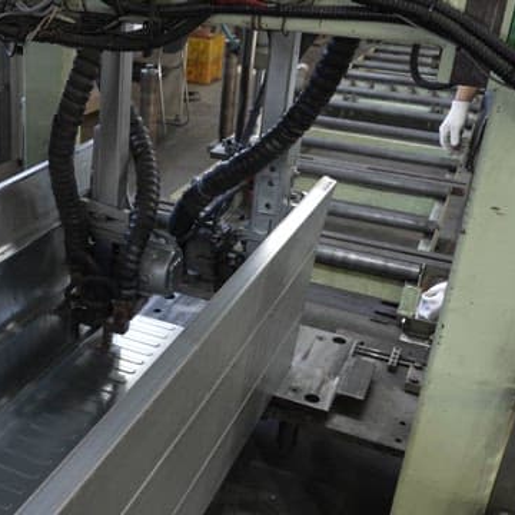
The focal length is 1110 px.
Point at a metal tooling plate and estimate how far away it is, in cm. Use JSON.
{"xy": [346, 391], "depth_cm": 328.2}
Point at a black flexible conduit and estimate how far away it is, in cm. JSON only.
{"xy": [66, 160], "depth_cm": 320.7}
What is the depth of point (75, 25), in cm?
271.5
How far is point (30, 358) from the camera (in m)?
3.42
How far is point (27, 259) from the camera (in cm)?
334.8
